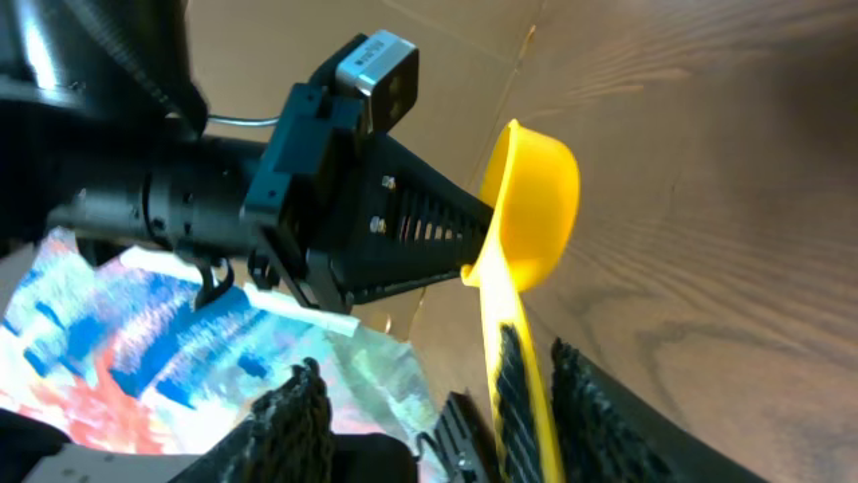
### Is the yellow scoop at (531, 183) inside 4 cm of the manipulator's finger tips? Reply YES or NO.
NO

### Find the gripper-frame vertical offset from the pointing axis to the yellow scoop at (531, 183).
up by 2.8 cm

